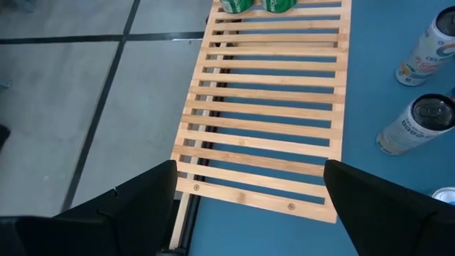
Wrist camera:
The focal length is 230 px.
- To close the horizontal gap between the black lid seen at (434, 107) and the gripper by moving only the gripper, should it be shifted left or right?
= right
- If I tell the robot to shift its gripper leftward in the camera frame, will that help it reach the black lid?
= no
